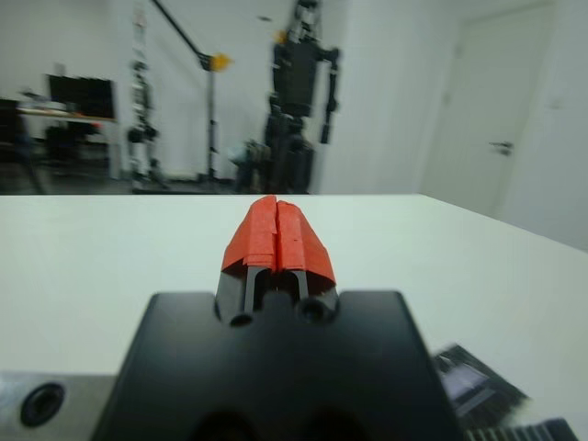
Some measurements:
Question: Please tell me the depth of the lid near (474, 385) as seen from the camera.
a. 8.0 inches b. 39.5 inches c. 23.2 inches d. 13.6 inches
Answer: a

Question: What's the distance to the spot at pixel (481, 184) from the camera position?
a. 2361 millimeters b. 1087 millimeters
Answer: a

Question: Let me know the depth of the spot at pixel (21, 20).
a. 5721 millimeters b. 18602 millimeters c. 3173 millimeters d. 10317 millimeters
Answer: c

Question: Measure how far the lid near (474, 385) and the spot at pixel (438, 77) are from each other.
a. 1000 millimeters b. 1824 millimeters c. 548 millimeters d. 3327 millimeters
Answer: d

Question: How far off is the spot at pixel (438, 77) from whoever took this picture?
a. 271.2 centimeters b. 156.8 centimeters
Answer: a

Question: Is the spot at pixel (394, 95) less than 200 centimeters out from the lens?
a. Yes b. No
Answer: b

